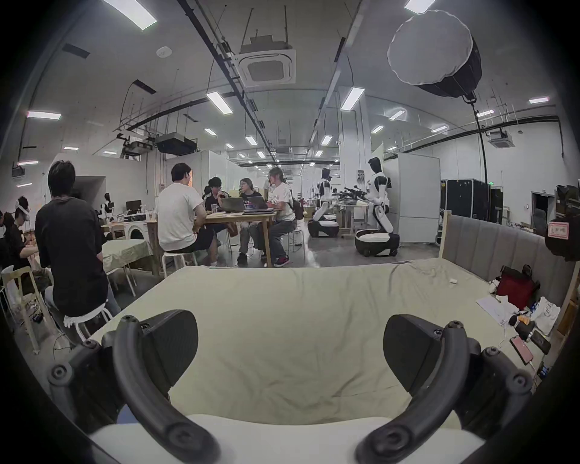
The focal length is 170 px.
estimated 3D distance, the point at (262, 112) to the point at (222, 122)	177 cm
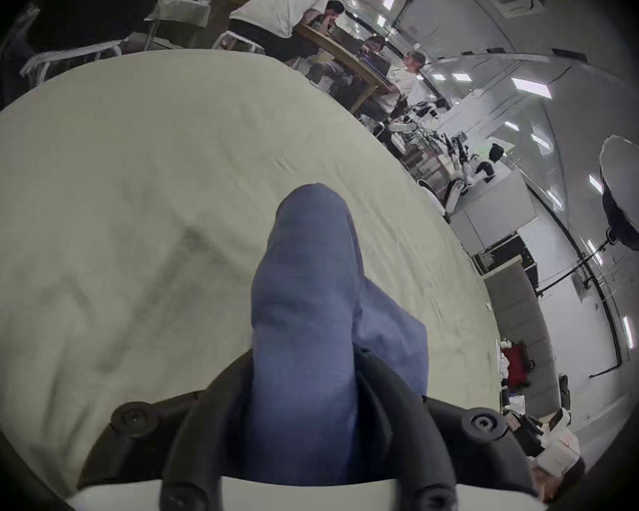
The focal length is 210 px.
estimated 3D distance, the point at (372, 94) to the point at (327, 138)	184 cm
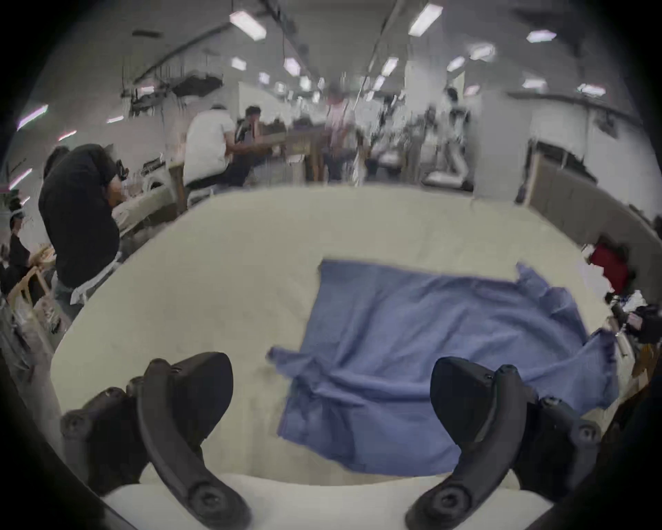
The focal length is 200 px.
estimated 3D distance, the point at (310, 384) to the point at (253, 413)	8 cm
